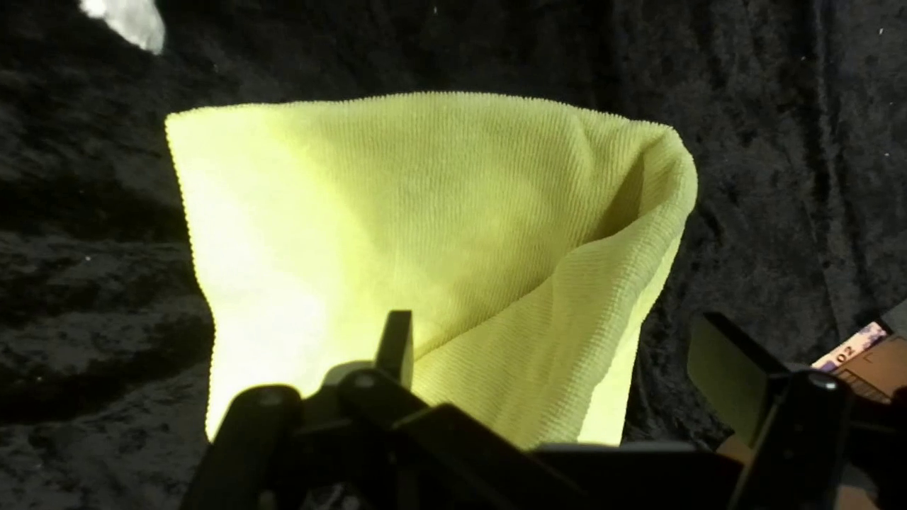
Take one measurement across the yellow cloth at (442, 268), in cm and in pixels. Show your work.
Actual size ≈ 19.0 cm
Edge pixels: (194, 261), (666, 275)
Apparent size = √((666 − 194)² + (275 − 261)²) = 472 px
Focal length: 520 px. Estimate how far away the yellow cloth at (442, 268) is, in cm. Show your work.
Depth = focal length × actual size ÷ apparent size = 520 × 19.0 ÷ 472 = 20.9 cm
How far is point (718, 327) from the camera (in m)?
0.146
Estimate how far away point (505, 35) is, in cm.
20.6
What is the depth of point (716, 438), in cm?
28.6
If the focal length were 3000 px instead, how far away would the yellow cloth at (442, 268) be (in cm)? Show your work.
Depth = focal length × actual size ÷ apparent size = 3000 × 19.0 ÷ 472 = 120.8 cm
